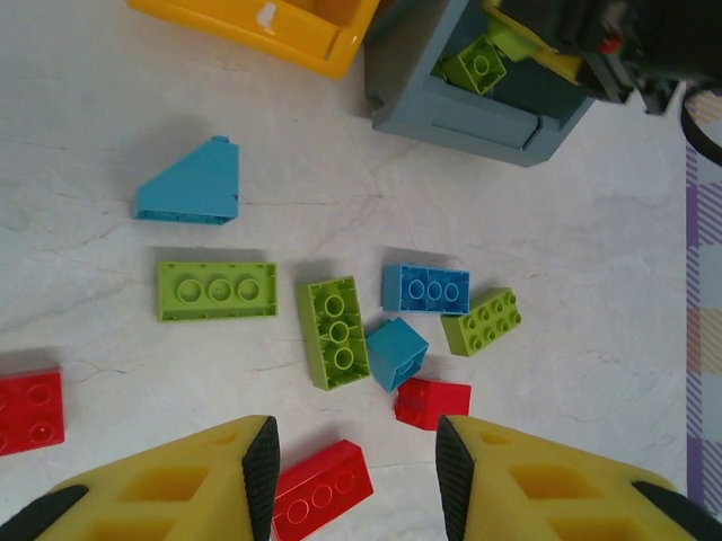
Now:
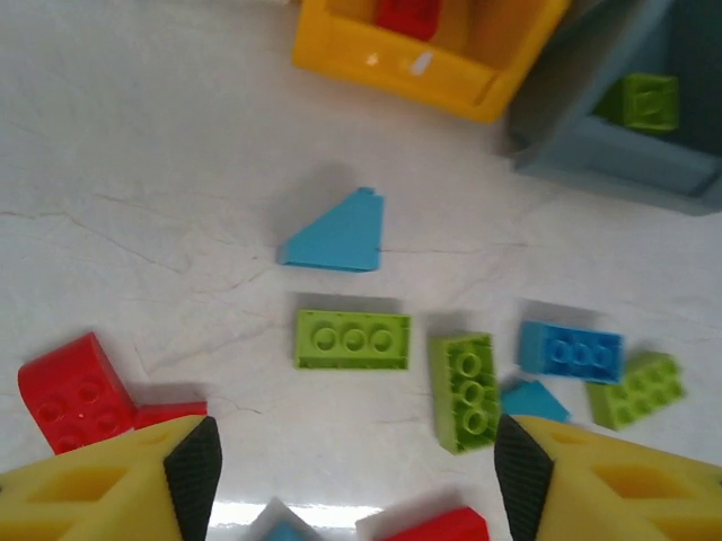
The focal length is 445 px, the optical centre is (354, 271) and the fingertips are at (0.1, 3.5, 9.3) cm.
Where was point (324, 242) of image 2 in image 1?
[178, 188]
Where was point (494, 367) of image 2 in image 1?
[359, 308]
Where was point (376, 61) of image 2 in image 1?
[220, 9]
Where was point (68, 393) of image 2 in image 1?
out of view
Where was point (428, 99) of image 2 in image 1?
[279, 52]
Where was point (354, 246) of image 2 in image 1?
[211, 193]
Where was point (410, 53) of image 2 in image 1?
[254, 3]
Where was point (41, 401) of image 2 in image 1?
out of view
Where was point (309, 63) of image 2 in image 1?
[150, 7]
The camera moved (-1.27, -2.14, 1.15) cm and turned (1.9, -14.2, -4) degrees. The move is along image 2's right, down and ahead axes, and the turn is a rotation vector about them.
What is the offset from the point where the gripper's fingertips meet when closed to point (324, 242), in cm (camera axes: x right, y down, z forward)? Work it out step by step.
In image 1: (178, 188)
Lens distortion: small
Corrected for the turn = (178, 188) rotated by (-1.9, 14.2, 4) degrees = (302, 200)
Shift in y = 200 - 242 = -42 px
Pixels from centre = 200 - 271 = -71 px
Depth = (focal length * move down - pixels from centre * move ahead) / shift = (445 * (-2.14) - (-71) * 1.15) / (-42) = (-952.3 - (-81.65)) / (-42) = -870.65 / (-42) = 20.7 cm
Right of the camera = (x - centre x) * depth / focal length = (324 - 354) * 20.7 / 445 = -1.4 cm
Down from the camera = (y - centre y) * depth / focal length = (242 - 271) * 20.7 / 445 = -1.3 cm
Offset = (right, down, depth) - fingertips = (-1.4, -1.3, 20.7) - (0.1, 3.5, 9.3) = (-1.5, -4.8, 11.4) cm
Would the fingertips close on that exact spot? no
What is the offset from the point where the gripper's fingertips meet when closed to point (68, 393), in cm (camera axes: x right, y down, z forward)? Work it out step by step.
In image 1: out of view, so can't triangulate
Depth by eye ≈ 19.1 cm
Right of the camera ≈ -12.5 cm
Down from the camera ≈ 5.3 cm
Offset = (right, down, depth) - fingertips = (-12.5, 5.3, 19.1) - (0.1, 3.5, 9.3) = (-12.6, 1.8, 9.8) cm
Would the fingertips close on that exact spot? no
